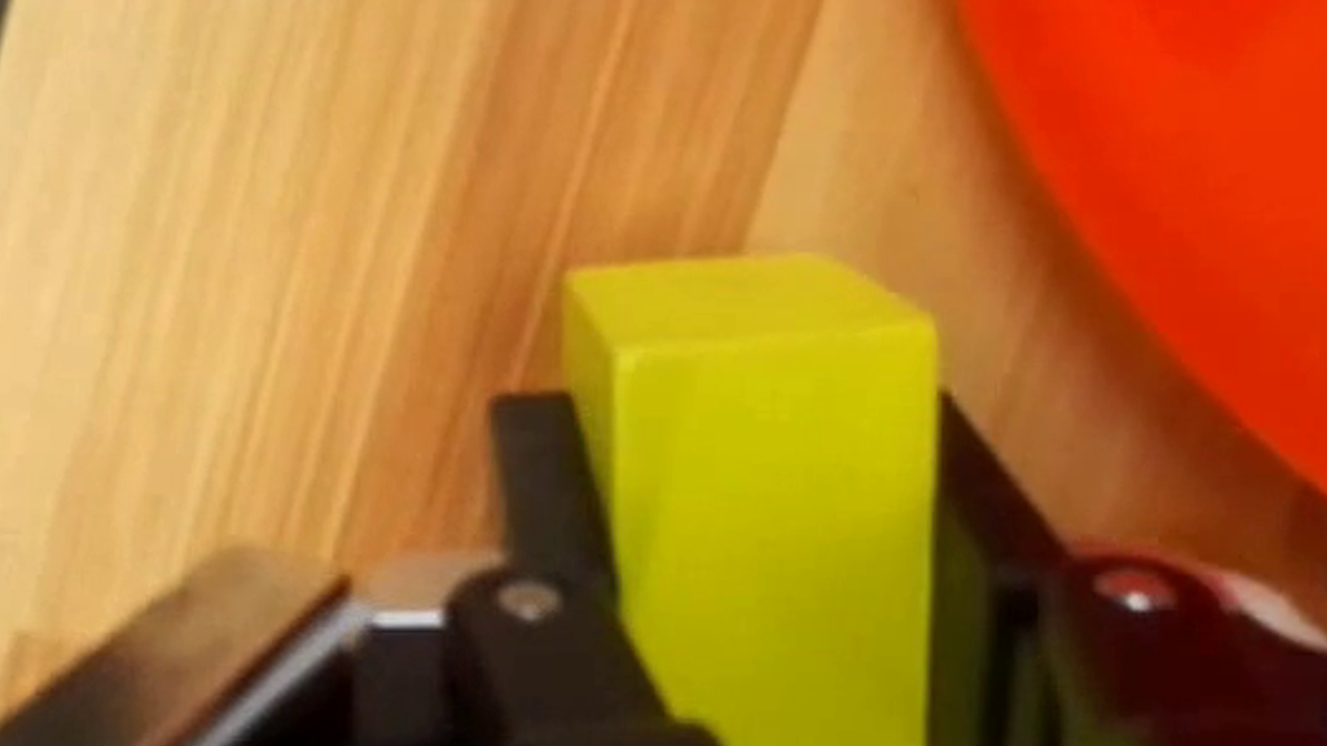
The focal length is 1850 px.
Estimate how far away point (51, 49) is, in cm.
18.4
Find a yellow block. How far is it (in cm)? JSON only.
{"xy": [751, 366], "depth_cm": 14.7}
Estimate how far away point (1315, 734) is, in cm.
10.1
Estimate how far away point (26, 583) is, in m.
0.194
